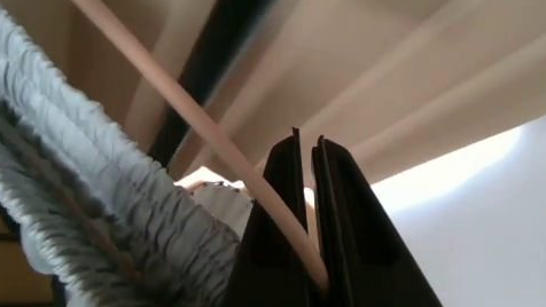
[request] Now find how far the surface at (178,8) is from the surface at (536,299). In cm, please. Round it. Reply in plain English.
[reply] The estimated distance from the surface at (178,8) to the surface at (536,299) is 82 centimetres.
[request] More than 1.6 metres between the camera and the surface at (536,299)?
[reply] No.
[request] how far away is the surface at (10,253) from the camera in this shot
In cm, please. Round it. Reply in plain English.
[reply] Along the camera's viewing axis, the surface at (10,253) is 81 centimetres out.
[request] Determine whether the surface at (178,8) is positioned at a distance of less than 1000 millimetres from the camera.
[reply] Yes.
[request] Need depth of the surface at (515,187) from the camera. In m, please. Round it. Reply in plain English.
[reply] The camera is separated from the surface at (515,187) by 0.79 metres.
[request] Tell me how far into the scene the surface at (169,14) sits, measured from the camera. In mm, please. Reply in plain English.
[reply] The surface at (169,14) has a depth from the camera of 496 millimetres.
